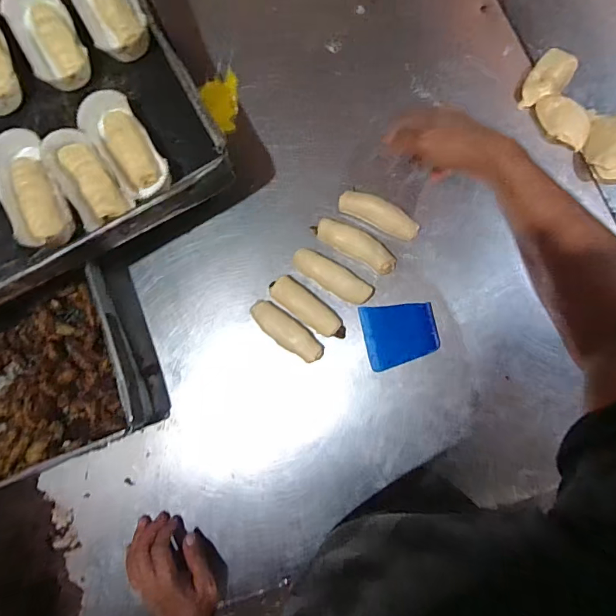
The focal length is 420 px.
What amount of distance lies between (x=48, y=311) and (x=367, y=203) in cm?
44.9

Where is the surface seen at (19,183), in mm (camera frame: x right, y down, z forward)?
(-340, -147, 492)

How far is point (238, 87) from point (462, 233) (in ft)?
1.176

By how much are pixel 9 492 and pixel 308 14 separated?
2.487 ft

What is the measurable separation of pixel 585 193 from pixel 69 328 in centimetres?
69.0

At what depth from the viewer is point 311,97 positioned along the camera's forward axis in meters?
0.564

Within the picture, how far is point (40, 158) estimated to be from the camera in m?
0.494

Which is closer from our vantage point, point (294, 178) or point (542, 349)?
point (542, 349)

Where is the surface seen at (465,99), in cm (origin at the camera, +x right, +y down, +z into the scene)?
(20.4, -27.0, 53.9)

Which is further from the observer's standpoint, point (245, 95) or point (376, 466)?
point (245, 95)

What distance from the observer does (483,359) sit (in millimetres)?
506

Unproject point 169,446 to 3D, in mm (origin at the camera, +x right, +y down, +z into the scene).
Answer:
(-182, 181, 547)

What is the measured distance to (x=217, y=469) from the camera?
540 mm

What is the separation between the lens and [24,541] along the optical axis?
539mm

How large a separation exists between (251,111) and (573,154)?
1.370 feet

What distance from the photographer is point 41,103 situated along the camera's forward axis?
0.529 meters

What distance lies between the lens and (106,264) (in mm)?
575

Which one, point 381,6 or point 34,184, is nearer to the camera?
point 34,184

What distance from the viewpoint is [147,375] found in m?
0.552

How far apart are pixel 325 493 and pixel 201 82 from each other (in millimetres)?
573

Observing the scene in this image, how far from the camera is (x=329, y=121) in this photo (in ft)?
1.840
